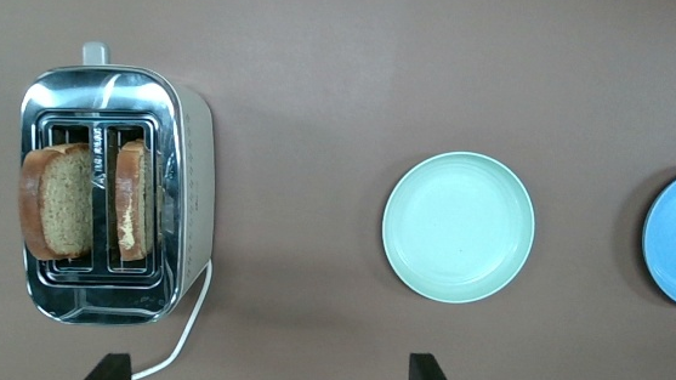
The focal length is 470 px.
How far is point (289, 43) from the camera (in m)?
0.608
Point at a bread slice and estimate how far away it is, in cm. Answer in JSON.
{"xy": [56, 181], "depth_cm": 41.7}
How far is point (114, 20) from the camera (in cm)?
60.5
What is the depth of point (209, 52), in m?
0.609
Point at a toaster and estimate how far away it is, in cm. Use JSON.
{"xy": [101, 105], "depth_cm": 43.2}
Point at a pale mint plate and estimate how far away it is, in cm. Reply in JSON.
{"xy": [460, 214], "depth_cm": 62.4}
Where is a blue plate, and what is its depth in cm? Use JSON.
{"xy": [665, 221], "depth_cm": 62.2}
